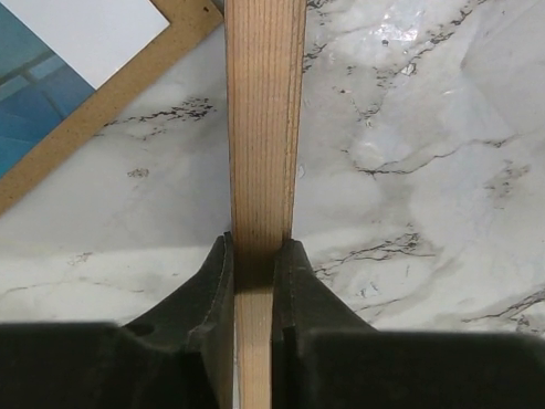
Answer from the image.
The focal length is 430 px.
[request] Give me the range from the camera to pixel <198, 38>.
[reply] 4.3in
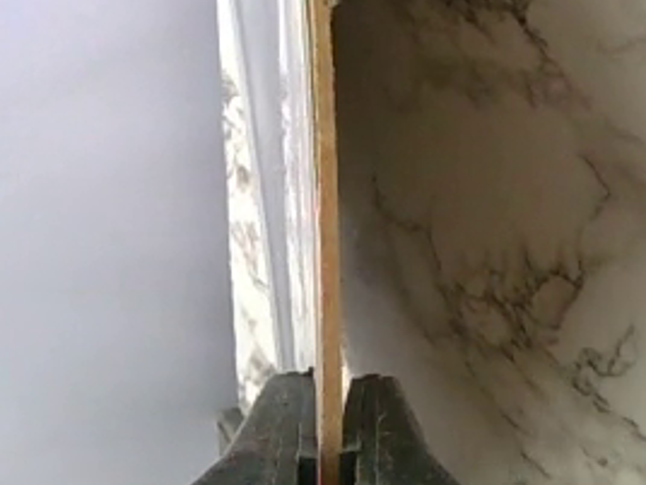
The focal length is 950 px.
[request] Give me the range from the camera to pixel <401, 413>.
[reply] 4.8in
